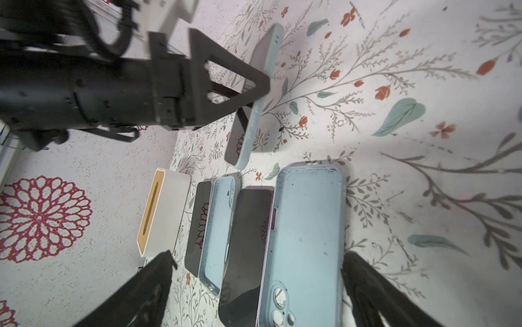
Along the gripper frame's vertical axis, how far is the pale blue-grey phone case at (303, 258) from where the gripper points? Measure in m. down by 0.058 m
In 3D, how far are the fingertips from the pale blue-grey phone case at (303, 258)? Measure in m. approx 0.084 m
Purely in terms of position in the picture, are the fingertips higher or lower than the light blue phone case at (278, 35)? lower
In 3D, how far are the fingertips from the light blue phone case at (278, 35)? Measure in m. approx 0.188 m
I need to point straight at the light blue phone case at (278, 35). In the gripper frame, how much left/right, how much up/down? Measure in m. right by 0.017 m, then up by 0.110 m
